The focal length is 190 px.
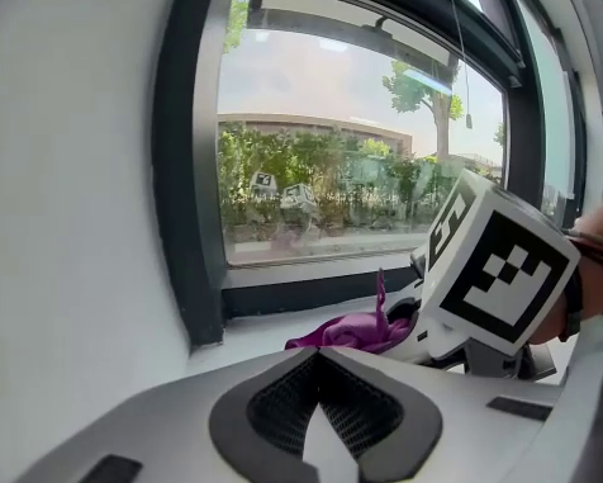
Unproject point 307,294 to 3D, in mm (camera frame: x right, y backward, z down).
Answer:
(8, -283, 81)

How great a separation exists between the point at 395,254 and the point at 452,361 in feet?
1.007

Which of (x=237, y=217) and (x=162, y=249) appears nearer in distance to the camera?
(x=162, y=249)

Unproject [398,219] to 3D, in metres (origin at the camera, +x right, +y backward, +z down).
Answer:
(0.218, -0.402, -0.051)

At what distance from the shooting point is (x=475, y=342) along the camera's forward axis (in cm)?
6.8

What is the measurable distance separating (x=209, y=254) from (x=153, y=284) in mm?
73

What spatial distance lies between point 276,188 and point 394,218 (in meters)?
0.263

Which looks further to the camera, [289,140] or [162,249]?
[289,140]

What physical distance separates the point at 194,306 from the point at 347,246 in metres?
0.295

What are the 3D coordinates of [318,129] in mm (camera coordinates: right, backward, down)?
(28, -317, -199)

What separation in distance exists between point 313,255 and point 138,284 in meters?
0.289

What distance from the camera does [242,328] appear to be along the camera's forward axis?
24.6 centimetres

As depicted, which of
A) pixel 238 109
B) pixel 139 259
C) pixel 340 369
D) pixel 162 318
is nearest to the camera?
pixel 340 369

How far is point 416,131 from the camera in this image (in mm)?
356

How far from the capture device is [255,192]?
32.3 cm

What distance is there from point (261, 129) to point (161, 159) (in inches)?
7.48

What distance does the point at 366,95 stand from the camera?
0.315 metres

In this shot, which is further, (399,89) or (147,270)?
(399,89)

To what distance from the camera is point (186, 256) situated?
0.183m

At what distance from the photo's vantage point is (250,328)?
0.808 feet

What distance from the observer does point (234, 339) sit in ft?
0.744

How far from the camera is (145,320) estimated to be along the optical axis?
5.01 inches

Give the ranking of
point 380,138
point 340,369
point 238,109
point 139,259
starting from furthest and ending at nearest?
point 380,138, point 238,109, point 139,259, point 340,369
